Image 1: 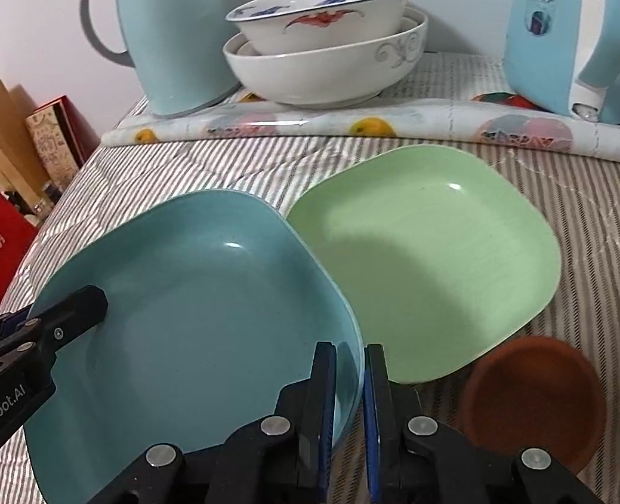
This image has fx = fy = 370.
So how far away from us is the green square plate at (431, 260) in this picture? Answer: about 8.4 in
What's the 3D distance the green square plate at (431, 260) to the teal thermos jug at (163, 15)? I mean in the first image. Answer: about 13.8 in
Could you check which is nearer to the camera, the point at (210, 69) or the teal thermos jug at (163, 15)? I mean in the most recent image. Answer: the teal thermos jug at (163, 15)
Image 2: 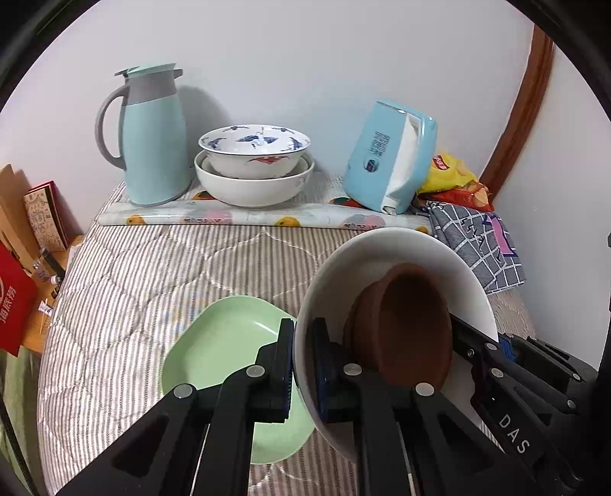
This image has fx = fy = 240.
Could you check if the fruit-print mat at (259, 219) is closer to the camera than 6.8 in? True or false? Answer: false
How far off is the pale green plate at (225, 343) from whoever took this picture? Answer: about 8.5 in
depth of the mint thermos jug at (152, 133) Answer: about 10.0 in
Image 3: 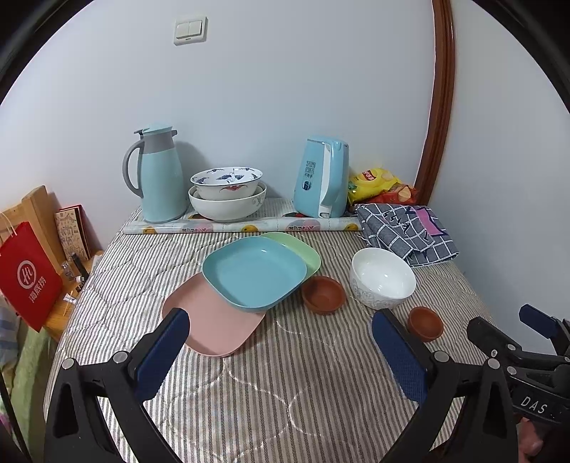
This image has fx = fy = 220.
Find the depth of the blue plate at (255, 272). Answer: about 13.8 in
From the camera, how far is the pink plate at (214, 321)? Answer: about 12.0 in
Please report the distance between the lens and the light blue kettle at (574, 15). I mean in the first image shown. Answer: about 7.2 in
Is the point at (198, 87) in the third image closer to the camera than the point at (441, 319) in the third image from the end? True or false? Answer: false
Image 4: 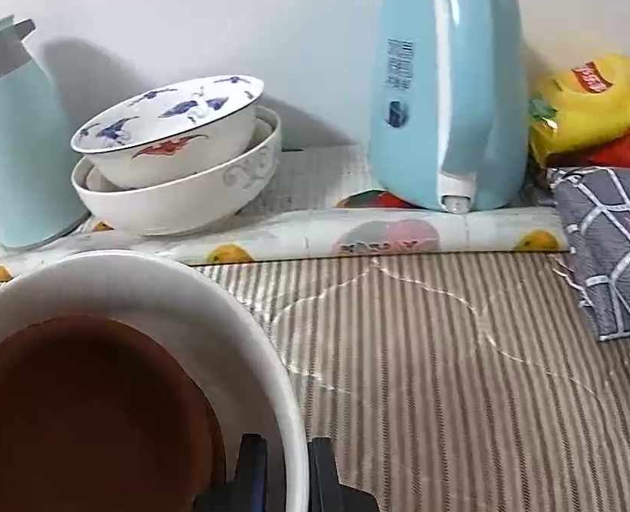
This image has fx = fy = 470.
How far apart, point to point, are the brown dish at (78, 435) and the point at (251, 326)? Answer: about 2.2 in
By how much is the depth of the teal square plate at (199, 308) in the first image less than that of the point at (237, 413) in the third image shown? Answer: 1.8 in
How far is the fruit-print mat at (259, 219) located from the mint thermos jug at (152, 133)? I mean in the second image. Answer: about 8.7 in
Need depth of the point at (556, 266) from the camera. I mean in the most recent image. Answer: about 13.6 in
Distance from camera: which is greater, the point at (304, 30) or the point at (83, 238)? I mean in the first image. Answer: the point at (83, 238)
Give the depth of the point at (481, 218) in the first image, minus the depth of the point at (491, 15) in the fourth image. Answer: -1.5 in
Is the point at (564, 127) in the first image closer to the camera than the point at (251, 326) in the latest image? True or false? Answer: false
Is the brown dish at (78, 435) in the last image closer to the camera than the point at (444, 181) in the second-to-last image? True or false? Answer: true
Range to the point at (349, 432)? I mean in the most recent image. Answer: about 10.2 in
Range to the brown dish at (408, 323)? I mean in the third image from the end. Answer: about 4.8 in
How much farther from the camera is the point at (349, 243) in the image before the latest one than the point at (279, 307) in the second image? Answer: 8.7 in
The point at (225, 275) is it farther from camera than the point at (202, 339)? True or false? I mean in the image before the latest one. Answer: true
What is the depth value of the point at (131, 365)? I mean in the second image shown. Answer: about 7.5 in
